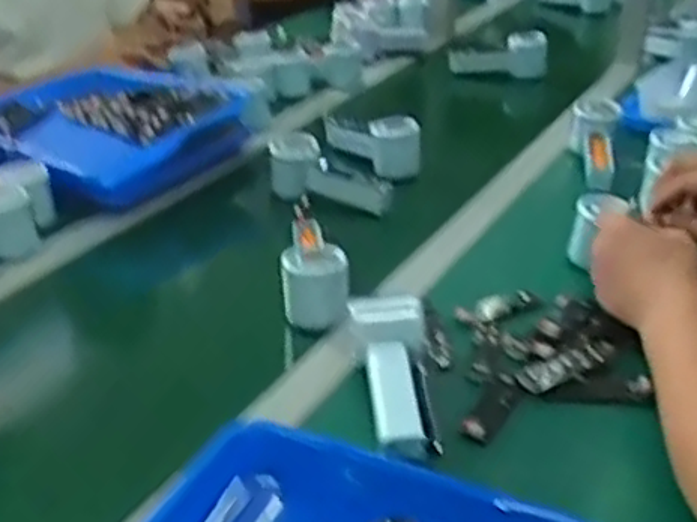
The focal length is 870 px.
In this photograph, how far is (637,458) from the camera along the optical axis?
0.65m

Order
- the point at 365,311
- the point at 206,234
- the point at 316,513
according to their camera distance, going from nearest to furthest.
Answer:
the point at 316,513 → the point at 365,311 → the point at 206,234

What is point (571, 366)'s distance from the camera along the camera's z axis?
0.69 meters

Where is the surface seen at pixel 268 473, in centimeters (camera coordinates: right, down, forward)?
(-5.5, 14.6, 59.5)

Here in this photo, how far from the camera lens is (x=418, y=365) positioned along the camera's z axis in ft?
2.21

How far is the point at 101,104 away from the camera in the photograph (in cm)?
105.0

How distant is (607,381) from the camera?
677 millimetres

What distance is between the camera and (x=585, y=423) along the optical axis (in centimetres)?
66.4

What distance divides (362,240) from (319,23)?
897 mm

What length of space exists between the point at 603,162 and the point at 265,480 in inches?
25.78

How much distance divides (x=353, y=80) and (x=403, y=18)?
0.30 metres

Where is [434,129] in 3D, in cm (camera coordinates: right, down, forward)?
(15.8, -24.1, 159.0)

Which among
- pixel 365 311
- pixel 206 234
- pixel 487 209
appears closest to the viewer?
pixel 365 311

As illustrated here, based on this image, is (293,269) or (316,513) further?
(293,269)

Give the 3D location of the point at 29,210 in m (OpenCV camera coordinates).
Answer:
(-0.324, -0.051, 0.878)

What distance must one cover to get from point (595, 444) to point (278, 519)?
24.7 centimetres

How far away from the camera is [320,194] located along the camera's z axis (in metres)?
0.98

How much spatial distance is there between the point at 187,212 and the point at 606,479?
69.1cm

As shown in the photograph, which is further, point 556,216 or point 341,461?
point 556,216

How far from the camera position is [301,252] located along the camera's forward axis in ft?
2.55

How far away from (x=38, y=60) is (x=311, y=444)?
0.97 meters

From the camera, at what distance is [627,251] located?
0.71 metres

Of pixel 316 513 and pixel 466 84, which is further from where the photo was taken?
pixel 466 84
